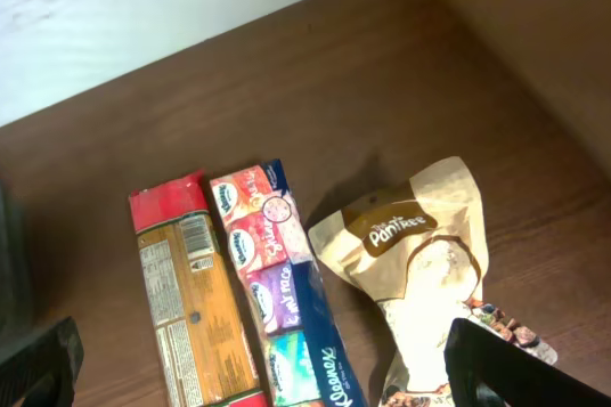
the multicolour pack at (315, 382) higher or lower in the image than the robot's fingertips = lower
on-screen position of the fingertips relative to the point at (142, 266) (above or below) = below
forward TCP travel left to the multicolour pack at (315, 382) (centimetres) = 12
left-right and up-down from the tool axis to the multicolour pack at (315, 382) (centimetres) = 4 right and 17 down
